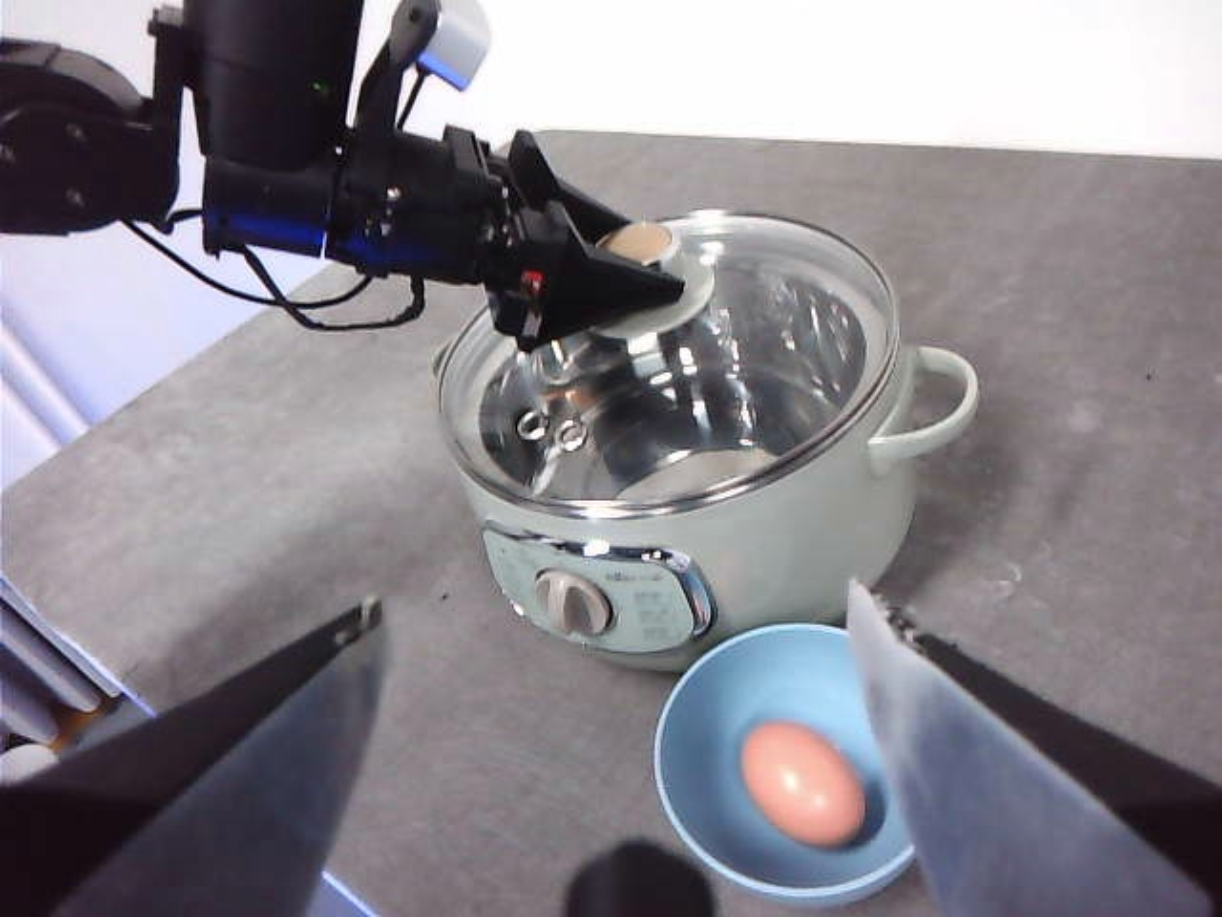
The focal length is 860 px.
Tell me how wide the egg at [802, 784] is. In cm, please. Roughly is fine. ~4cm
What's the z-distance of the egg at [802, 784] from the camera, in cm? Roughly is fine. ~36cm
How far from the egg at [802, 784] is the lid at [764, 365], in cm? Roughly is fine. ~25cm
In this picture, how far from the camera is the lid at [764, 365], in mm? ~517mm
